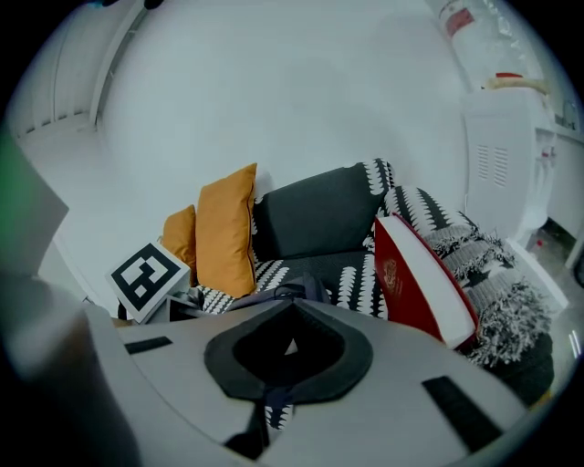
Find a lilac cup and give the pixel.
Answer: This photo doesn't show any lilac cup.
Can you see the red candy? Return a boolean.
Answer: false
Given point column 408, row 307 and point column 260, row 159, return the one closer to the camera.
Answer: point column 408, row 307
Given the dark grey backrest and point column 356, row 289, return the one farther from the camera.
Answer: the dark grey backrest
